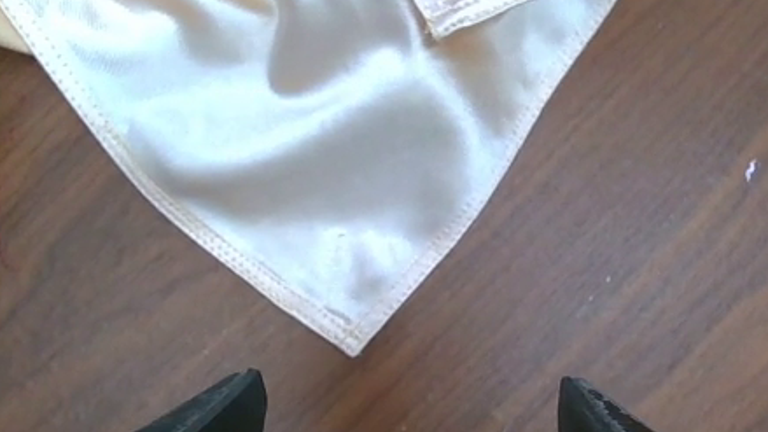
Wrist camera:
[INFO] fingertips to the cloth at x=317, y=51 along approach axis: 138 millimeters
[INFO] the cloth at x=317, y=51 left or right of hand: Left
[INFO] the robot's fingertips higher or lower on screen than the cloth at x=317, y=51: Lower
